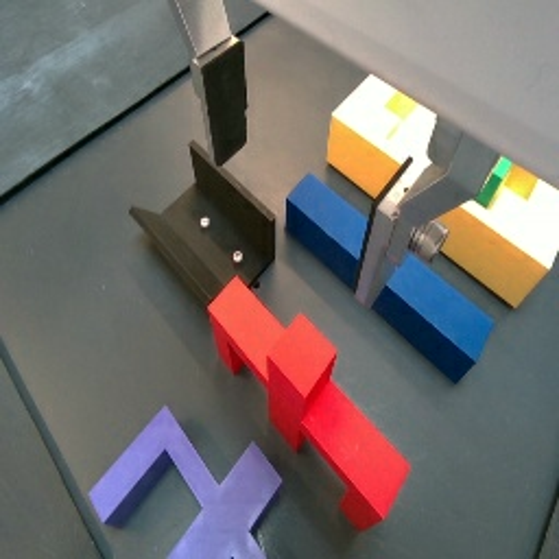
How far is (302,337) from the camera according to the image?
206 mm

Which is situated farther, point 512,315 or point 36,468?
point 512,315

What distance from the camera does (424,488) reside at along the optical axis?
10.32 inches

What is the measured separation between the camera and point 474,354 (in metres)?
0.269

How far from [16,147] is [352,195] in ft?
1.280

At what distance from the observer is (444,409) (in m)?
0.288

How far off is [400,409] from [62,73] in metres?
0.472

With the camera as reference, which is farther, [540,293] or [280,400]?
[540,293]

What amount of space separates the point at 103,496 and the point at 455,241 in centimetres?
34.4

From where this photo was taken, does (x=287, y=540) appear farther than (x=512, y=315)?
No

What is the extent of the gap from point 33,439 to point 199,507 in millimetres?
137

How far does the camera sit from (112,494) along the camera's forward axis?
232 millimetres

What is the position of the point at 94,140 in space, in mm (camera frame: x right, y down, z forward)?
(-226, -132, 429)

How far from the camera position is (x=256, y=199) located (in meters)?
0.321

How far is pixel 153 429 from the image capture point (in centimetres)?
25.1

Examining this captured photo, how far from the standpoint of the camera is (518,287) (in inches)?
12.17

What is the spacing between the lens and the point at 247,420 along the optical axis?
0.932 ft

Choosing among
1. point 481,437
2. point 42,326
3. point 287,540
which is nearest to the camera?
point 287,540

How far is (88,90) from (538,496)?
1.825 ft

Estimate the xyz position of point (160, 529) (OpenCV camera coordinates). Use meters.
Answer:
(-0.083, 0.139, 0.250)

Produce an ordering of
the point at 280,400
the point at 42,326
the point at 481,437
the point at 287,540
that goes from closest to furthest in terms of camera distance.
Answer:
the point at 280,400, the point at 287,540, the point at 481,437, the point at 42,326

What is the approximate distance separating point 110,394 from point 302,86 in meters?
0.380

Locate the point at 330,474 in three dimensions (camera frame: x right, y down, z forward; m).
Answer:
(0.045, 0.116, 0.267)
